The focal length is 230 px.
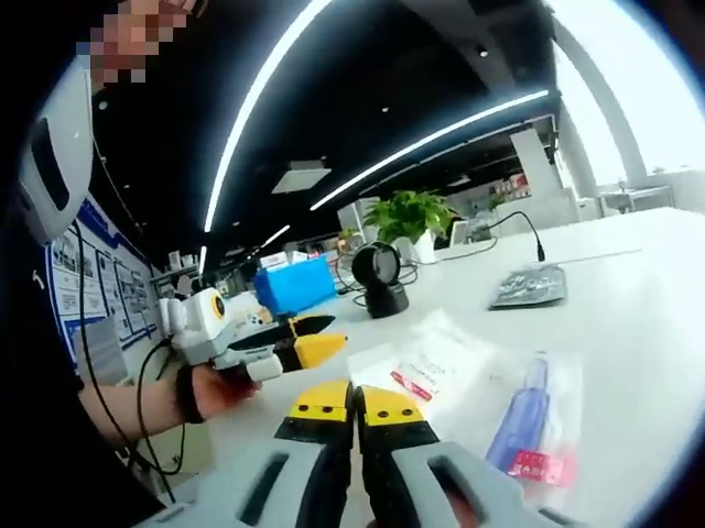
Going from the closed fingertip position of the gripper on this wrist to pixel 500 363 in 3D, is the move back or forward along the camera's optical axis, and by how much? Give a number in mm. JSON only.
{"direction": "forward", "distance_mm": 42}

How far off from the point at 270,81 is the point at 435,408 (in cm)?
279.0

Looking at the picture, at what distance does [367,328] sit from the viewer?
39.3 centimetres

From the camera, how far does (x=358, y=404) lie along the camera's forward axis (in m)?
0.09

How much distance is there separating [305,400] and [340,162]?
453.8 centimetres

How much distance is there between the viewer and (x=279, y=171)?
3.69 m

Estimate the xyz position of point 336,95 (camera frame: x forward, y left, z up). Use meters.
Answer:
(2.233, 0.371, 2.153)

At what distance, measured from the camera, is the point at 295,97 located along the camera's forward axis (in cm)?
206.9

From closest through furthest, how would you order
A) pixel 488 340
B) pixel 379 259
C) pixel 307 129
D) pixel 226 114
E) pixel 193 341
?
pixel 193 341 < pixel 488 340 < pixel 379 259 < pixel 226 114 < pixel 307 129

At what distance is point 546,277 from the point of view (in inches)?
11.77

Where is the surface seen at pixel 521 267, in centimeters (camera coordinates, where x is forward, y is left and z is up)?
(42.0, -32.9, 0.8)

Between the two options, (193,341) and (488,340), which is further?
(488,340)

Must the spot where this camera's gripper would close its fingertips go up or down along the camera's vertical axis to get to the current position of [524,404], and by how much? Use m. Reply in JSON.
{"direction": "down", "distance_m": 0.032}

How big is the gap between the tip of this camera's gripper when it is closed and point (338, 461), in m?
0.08

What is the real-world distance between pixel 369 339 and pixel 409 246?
2.096 feet

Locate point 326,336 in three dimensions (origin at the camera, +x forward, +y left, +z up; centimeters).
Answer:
(21.5, 3.8, -6.2)

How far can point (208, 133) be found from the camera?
1.98m

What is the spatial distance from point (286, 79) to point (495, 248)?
2.53m

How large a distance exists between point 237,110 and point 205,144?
2.869 feet

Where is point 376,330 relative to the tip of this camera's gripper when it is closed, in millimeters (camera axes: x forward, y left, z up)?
(244, -4, -41)

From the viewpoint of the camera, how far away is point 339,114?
2.67m

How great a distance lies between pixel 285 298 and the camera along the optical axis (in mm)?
647

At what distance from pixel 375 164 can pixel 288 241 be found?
2.97 m

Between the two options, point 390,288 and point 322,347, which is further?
point 390,288

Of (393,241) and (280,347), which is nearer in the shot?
(280,347)

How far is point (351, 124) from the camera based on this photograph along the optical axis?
297.1cm

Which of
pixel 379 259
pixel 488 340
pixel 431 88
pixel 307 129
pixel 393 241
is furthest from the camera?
pixel 307 129
